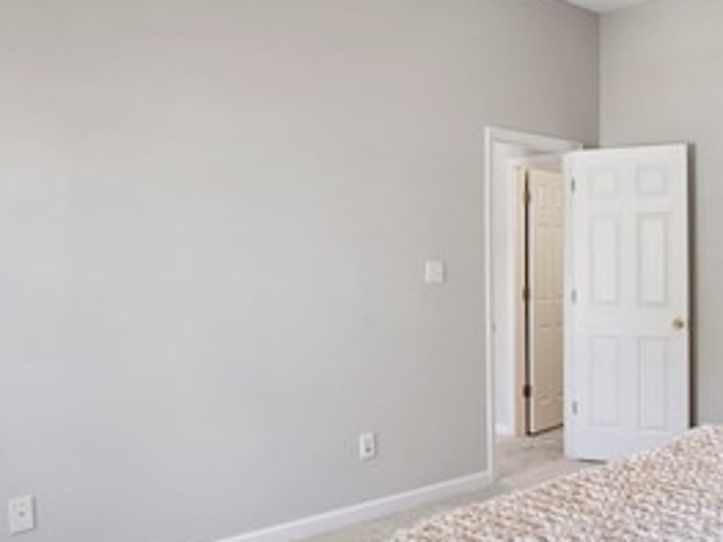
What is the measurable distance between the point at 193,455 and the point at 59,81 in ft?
5.06

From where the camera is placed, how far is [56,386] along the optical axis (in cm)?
323

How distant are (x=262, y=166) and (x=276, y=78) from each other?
0.41m

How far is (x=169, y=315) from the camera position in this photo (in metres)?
3.46

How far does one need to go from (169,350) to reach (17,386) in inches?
21.0

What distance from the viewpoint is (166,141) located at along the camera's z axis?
11.3 feet

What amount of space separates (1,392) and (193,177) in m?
1.05

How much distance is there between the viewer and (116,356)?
3352mm

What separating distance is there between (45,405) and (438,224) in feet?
6.48

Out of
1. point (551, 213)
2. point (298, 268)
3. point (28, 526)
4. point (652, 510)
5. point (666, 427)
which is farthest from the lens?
point (551, 213)

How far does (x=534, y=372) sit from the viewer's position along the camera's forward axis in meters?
5.65

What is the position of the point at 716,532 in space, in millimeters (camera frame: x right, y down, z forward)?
(739, 549, 1540)

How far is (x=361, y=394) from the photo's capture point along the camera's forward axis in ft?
13.0

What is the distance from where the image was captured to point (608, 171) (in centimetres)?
472

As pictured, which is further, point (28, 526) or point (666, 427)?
point (666, 427)

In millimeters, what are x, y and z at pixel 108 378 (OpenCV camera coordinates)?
(-921, 411, 3334)

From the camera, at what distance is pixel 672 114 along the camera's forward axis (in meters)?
4.64

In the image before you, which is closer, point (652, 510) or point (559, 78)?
point (652, 510)

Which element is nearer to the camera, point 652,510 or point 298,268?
point 652,510

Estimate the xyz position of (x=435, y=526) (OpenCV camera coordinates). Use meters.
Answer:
(0.17, 0.56, 1.73)

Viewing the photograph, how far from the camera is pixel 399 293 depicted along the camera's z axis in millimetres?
4092

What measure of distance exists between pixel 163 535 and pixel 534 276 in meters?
3.16

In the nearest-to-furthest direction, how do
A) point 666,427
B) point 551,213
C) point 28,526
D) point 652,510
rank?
point 652,510, point 28,526, point 666,427, point 551,213
